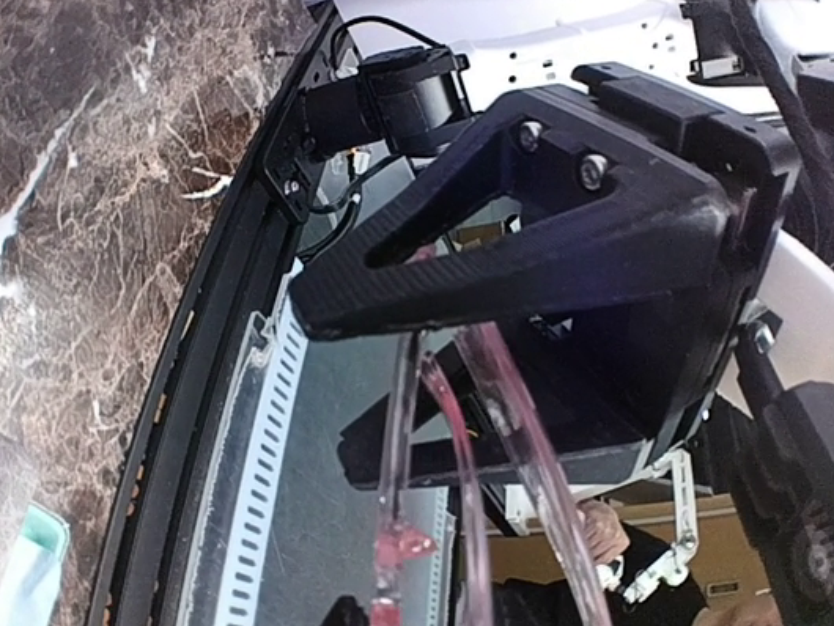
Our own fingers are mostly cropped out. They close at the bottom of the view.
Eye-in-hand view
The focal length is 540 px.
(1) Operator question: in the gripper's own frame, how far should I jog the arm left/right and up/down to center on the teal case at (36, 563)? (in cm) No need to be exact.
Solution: The sideways and vertical offset from the gripper's axis to the teal case at (36, 563) is 15 cm to the left and 6 cm down.
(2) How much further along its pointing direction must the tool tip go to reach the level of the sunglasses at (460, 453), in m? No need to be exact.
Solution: Around 0.04 m to go.
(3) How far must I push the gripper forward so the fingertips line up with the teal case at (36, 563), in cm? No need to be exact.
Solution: Looks like 5 cm.
